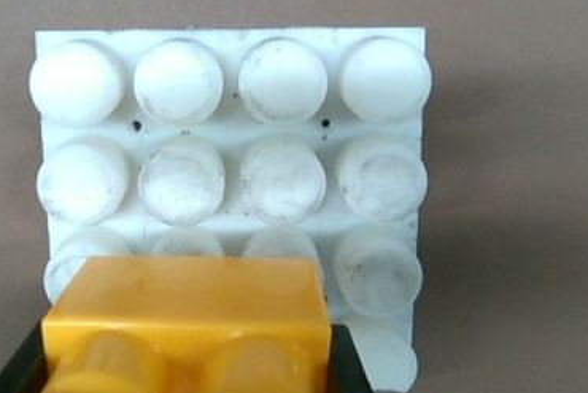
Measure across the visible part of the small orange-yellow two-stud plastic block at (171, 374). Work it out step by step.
Real span ≈ 5.9 cm
Opposite edges: (50, 374), (324, 374)
Span in the image = 324 − 50 = 274 px
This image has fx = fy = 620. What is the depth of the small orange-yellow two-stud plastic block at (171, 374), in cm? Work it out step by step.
Distance from the camera = focal length × real span ÷ span in the image = 620 × 5.9 ÷ 274 = 13.4 cm
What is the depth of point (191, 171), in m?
0.193
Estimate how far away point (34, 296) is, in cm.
22.3
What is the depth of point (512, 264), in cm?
22.1
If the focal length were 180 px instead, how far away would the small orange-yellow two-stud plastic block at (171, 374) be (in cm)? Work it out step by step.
Distance from the camera = focal length × real span ÷ span in the image = 180 × 5.9 ÷ 274 = 3.9 cm
